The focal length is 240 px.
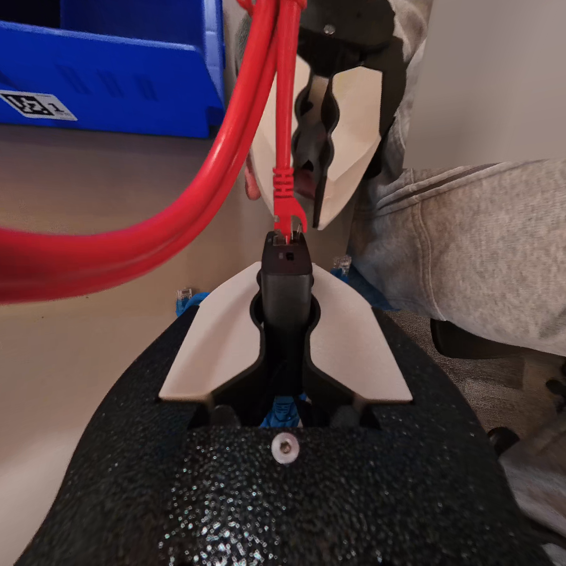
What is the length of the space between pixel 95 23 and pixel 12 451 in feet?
1.301

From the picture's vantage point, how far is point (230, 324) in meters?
0.086

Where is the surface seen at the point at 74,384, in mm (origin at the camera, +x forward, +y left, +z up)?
(210, 184, -90)

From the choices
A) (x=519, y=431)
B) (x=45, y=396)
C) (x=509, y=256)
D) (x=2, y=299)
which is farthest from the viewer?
(x=519, y=431)

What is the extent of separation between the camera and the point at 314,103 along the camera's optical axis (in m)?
0.164

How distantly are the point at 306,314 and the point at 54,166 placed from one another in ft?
0.925

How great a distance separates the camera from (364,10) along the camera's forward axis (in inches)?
5.19

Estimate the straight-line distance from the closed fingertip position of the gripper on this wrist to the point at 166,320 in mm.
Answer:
148

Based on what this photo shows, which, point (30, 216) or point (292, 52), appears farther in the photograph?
point (30, 216)

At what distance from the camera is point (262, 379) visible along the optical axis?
0.076 m

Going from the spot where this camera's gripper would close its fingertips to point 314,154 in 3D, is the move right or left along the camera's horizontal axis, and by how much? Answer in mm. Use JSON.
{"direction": "right", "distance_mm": 24}

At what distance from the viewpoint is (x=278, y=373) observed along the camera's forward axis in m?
0.099

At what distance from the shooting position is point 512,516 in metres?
0.044

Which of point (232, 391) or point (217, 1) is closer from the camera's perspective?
point (232, 391)

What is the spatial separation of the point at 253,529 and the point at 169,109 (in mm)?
266

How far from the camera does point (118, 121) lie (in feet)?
0.708

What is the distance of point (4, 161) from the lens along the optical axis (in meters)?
0.211

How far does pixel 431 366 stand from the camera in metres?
0.072

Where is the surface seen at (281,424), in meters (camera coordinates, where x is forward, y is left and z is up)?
(0.114, 0.001, -0.068)

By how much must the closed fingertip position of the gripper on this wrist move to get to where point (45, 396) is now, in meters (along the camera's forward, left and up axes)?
(0.061, 0.205, -0.107)

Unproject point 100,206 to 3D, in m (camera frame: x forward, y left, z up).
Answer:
(0.224, 0.172, 0.073)

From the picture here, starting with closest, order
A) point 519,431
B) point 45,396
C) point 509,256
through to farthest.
point 509,256, point 45,396, point 519,431

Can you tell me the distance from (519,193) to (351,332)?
0.548ft

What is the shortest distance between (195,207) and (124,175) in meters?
0.228

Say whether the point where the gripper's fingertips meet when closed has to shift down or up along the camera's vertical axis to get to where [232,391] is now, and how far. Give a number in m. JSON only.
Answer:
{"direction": "down", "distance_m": 0.040}

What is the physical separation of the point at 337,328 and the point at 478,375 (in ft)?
4.759

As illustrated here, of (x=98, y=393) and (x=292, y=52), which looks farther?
(x=98, y=393)
